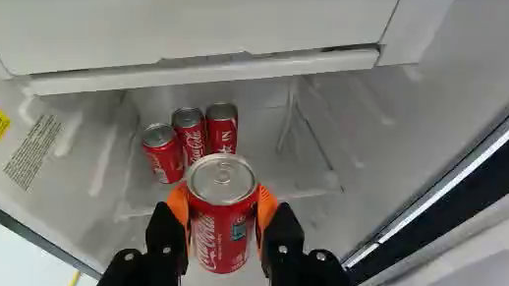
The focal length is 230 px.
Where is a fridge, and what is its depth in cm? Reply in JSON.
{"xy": [362, 35], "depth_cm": 21.0}
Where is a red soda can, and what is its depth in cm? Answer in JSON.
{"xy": [221, 114], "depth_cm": 39.9}
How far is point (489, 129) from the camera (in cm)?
18.7
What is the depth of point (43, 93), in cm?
21.8
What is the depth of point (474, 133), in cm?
19.6
